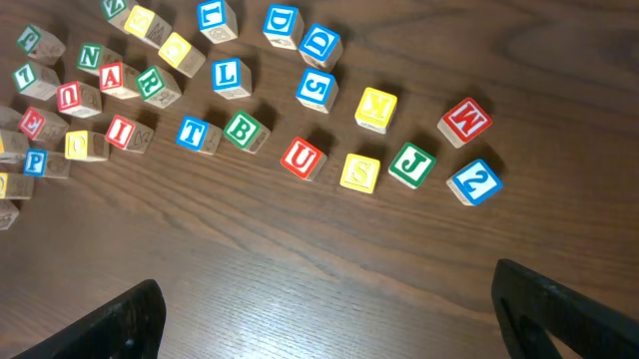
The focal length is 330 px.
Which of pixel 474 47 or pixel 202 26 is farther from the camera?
pixel 202 26

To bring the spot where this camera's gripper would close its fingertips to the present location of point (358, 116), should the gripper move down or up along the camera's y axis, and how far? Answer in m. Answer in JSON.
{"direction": "up", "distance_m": 0.091}

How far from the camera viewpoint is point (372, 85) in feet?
1.06

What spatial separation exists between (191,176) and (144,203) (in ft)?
0.22

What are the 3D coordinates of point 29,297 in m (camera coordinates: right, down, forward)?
(-0.349, 0.146, 0.391)

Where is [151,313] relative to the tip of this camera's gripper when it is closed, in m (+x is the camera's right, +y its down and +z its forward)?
(-0.046, 0.003, -0.006)

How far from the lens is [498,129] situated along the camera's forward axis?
0.29 meters

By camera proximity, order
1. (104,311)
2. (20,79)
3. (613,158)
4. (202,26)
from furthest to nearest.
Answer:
(20,79)
(202,26)
(613,158)
(104,311)

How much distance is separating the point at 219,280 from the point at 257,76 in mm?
222

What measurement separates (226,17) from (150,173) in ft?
0.62

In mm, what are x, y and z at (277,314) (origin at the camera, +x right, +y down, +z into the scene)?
(-39, 137, 325)

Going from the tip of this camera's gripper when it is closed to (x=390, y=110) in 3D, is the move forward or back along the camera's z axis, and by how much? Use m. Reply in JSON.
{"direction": "forward", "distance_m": 0.191}

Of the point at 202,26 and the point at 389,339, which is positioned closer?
the point at 389,339

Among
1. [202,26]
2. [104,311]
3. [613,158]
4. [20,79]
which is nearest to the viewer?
[104,311]

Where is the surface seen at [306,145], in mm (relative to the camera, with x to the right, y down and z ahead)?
(-9, -30, 300)

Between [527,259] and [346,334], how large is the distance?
0.18 m

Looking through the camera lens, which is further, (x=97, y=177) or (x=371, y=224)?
(x=97, y=177)

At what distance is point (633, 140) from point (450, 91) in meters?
0.15

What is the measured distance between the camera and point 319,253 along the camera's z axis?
0.32 m

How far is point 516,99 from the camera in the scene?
0.963 ft

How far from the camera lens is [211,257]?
34.4cm

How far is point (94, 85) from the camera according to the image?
0.40 m

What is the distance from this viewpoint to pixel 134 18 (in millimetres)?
352

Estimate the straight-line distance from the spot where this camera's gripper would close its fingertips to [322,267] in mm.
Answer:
230

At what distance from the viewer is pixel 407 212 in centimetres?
30.6

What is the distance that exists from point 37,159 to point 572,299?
47.9cm

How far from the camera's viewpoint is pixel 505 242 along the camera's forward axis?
28.6cm
